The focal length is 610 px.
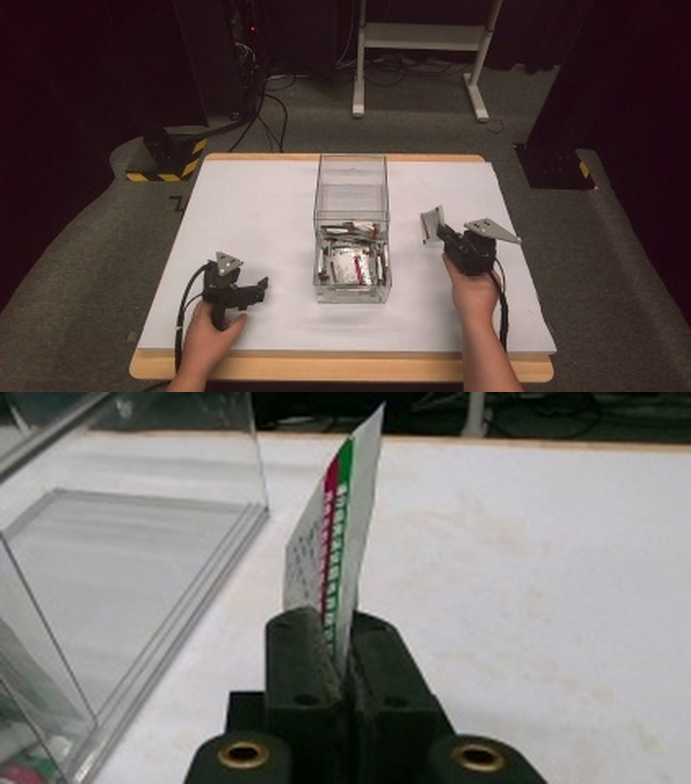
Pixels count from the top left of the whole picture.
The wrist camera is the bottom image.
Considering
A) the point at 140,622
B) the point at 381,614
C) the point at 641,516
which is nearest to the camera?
the point at 140,622

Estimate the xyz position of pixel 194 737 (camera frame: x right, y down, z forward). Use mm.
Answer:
(-56, 56, 219)

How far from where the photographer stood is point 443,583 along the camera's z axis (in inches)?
11.12

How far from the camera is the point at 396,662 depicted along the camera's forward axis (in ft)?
0.298

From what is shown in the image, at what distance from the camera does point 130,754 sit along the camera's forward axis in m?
0.214

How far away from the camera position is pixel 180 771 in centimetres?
20.7

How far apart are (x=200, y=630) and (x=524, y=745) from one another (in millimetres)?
141

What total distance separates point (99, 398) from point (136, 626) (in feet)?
0.267

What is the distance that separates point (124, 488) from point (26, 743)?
9.3 cm

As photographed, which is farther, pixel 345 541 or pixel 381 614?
pixel 381 614

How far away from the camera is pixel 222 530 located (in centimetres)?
28.1

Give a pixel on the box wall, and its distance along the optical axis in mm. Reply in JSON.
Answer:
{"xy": [147, 558], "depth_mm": 225}

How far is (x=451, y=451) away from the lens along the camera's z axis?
1.244 feet

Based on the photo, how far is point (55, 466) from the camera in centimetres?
17.3

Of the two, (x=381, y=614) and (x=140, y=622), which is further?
(x=381, y=614)

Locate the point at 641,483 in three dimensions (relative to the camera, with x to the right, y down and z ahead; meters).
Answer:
(0.152, -0.053, 0.339)

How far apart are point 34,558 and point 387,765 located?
0.136 m

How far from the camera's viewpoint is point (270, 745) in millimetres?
71
